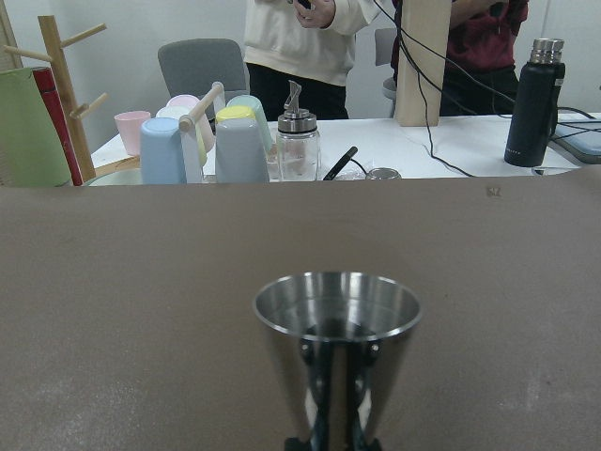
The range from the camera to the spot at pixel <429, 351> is 0.280 metres.
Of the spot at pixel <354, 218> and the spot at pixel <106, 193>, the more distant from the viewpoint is the spot at pixel <106, 193>.
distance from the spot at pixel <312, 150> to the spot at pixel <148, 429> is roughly 0.416 metres
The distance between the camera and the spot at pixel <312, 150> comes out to 0.580 metres.
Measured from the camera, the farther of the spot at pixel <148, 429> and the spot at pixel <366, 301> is the spot at pixel <148, 429>.
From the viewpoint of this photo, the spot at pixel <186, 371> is 0.271 metres away.
